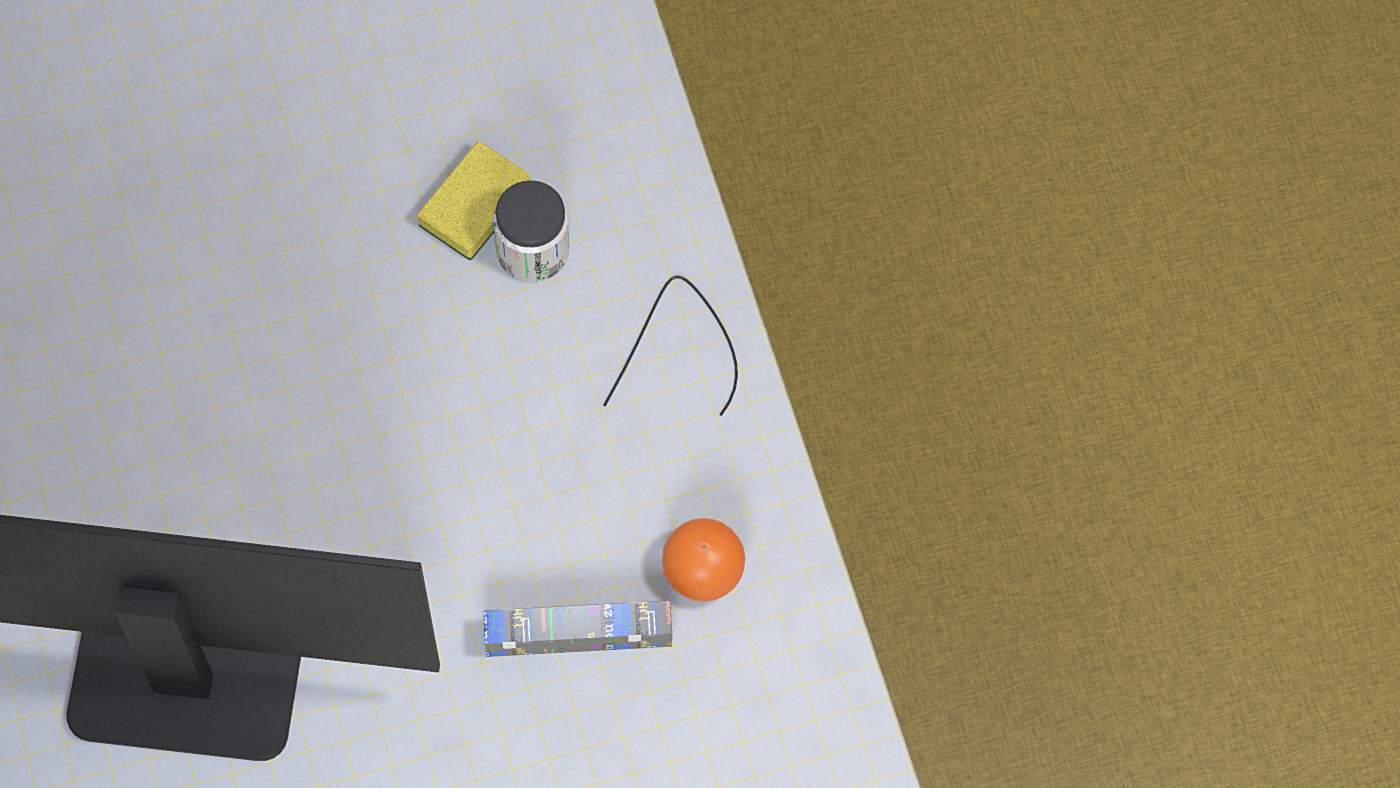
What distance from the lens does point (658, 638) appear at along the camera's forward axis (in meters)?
3.224

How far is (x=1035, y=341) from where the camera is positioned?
4191mm

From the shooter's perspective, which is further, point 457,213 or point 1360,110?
point 1360,110

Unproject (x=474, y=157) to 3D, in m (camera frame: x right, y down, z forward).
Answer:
(-0.237, -0.248, 3.410)

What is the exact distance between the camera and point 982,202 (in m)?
4.260

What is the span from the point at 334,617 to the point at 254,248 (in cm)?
55.7

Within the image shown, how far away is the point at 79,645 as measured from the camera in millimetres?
3233

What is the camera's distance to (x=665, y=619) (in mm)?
3218

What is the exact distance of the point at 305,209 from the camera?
341.7 cm

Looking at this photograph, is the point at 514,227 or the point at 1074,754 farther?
the point at 1074,754

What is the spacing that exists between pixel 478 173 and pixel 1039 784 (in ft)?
3.678

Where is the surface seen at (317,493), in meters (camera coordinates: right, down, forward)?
(-0.389, 0.101, 3.304)

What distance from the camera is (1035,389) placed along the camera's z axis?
164.08 inches

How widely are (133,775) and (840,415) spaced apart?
125.4 cm

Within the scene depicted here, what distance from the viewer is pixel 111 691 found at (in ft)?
10.547

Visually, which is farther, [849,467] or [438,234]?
[849,467]

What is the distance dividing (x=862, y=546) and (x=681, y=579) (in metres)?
0.898
